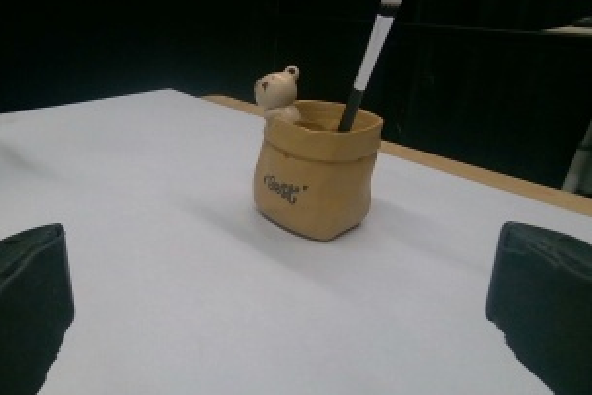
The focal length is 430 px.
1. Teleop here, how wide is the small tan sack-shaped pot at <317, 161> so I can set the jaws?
~0.077 metres
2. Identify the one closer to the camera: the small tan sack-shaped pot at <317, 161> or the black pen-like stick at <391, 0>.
the black pen-like stick
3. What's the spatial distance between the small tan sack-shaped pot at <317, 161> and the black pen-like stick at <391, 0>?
~0.096 metres
